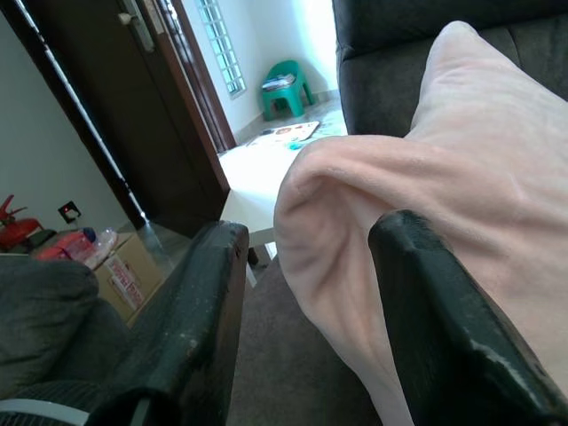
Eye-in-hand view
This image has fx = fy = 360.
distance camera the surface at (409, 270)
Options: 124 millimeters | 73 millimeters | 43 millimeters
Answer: 73 millimeters
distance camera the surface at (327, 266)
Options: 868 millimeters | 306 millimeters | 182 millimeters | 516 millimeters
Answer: 182 millimeters
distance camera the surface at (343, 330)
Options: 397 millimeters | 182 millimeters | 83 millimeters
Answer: 182 millimeters
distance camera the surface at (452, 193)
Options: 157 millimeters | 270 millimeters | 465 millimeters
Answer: 157 millimeters
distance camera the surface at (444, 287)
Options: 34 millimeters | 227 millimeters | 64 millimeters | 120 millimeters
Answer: 64 millimeters
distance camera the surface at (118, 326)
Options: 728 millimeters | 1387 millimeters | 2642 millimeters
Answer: 728 millimeters
